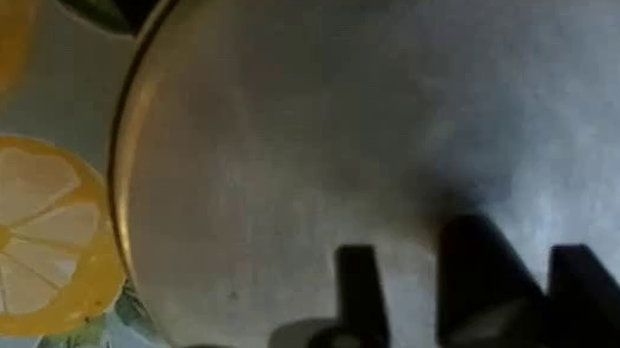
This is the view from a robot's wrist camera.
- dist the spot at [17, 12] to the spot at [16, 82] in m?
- Around 0.021m
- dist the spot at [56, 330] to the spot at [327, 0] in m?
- Around 0.185m
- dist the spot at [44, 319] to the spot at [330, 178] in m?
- Around 0.159m
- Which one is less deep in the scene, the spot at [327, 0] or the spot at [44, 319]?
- The spot at [327, 0]
